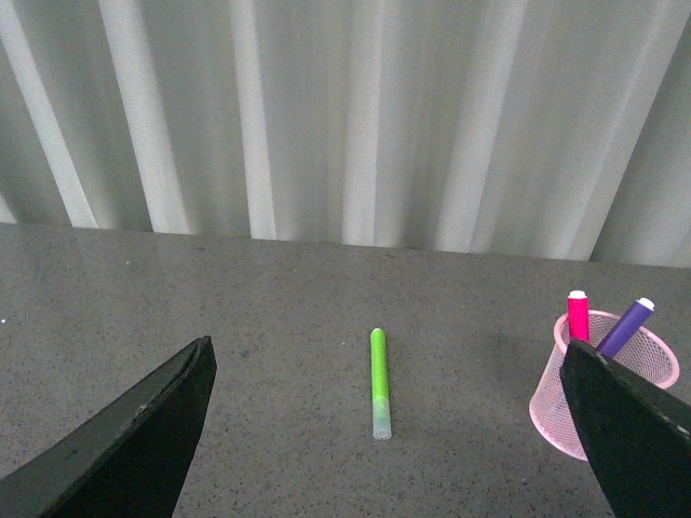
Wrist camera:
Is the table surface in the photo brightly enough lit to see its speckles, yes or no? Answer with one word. Yes
Out of point (275, 26) and point (344, 136), which one is the farther away? Point (344, 136)
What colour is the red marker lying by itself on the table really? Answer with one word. Green
Estimate depth: the lime-green marker at (378, 382). Report lengths in millimetres. 419 millimeters
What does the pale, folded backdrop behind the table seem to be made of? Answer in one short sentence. It seems to be made of fabric, like a curtain.
Please tell me whether point (596, 201) or point (227, 233) is farther from the camera. Point (227, 233)
depth from camera for point (188, 169)
Report lengths in millimetres. 635 millimeters
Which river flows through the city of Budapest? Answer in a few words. The Danube River
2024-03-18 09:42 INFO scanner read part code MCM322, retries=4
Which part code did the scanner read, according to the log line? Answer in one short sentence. The scanner read part code MCM322.
